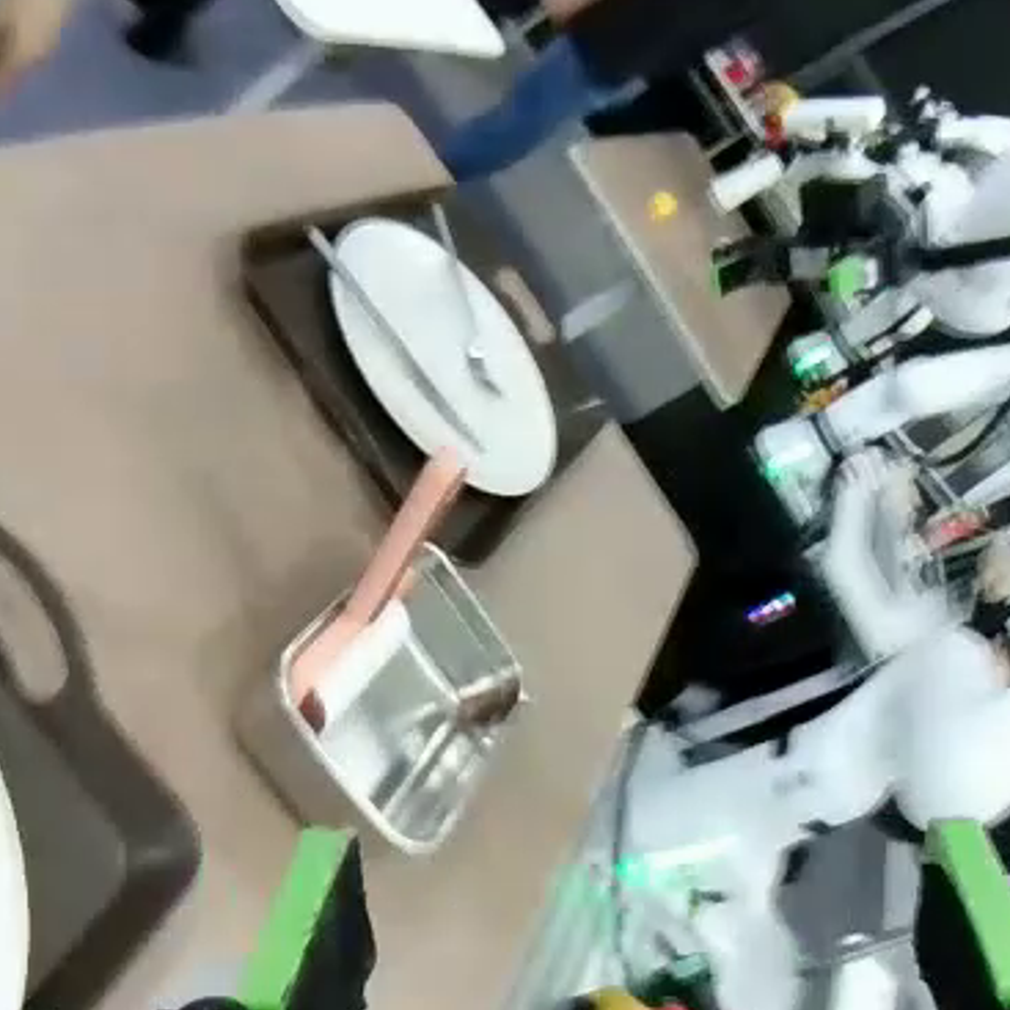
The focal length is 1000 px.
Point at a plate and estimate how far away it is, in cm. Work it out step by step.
Location: (397, 265)
Edges: (347, 229), (537, 483)
Size in the image = √((537 - 347)² + (483 - 229)²) = 317 px
Real size ≈ 25.6 cm
Depth = focal length × real size / size in the image = 1000 × 25.6 / 317 = 80.8 cm
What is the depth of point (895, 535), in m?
2.521
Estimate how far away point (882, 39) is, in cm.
401.5
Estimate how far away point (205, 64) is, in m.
2.155
